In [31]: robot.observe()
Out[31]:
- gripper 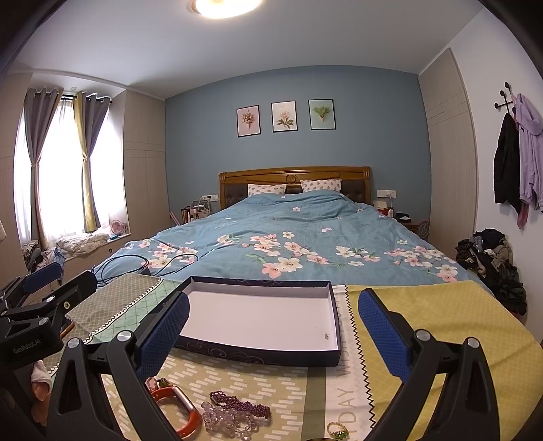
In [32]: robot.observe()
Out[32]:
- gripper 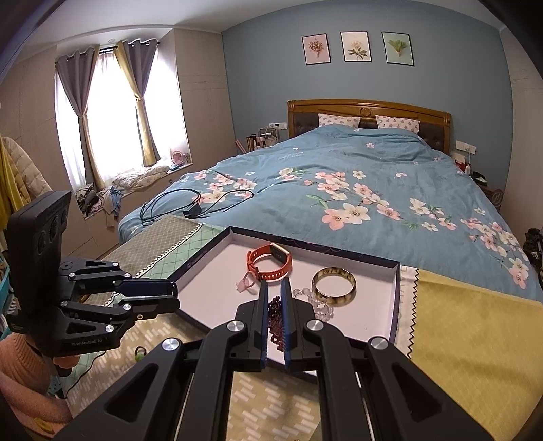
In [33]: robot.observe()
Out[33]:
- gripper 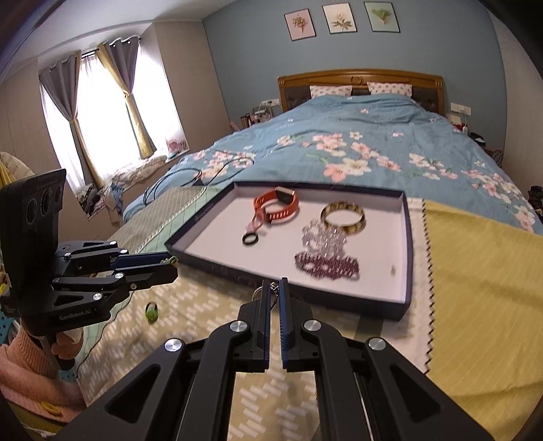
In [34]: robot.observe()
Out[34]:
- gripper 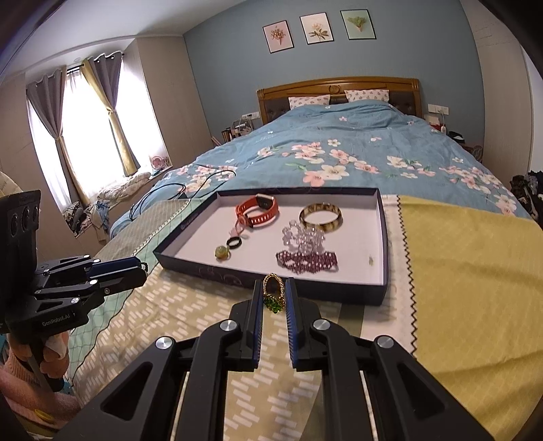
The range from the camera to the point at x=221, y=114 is 2.5 meters.
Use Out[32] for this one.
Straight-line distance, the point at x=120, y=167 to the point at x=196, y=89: 1.3 meters.
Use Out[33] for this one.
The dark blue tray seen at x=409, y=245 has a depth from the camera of 0.2 meters.
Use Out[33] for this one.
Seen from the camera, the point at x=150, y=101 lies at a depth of 1.9 meters.
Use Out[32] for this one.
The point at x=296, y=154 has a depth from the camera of 1.1 meters.
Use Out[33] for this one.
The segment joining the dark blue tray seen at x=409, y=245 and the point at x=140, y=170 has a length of 2.3 meters.
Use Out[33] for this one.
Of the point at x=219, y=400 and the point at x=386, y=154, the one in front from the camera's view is the point at x=219, y=400.
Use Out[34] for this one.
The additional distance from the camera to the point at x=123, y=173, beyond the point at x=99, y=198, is 0.4 meters.
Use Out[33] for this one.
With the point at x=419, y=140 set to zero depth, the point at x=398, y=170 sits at -0.2 meters.
